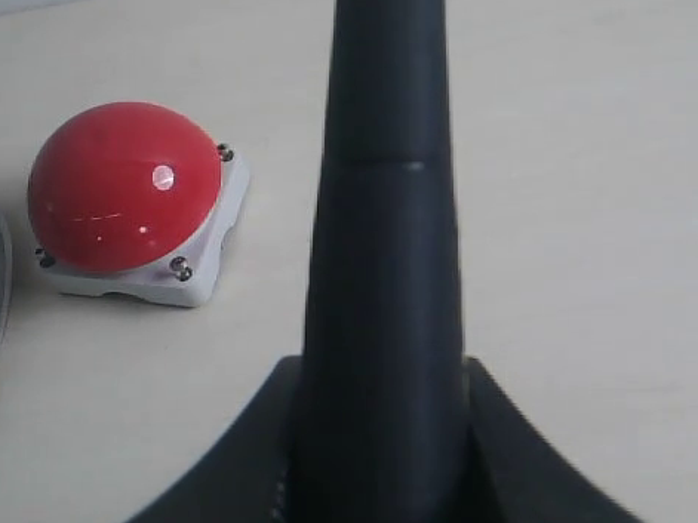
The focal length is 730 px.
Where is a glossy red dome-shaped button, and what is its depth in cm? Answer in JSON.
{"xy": [126, 177], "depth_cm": 32.5}
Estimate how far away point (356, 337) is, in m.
0.084
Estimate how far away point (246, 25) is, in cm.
46.7
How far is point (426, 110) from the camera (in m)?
0.099
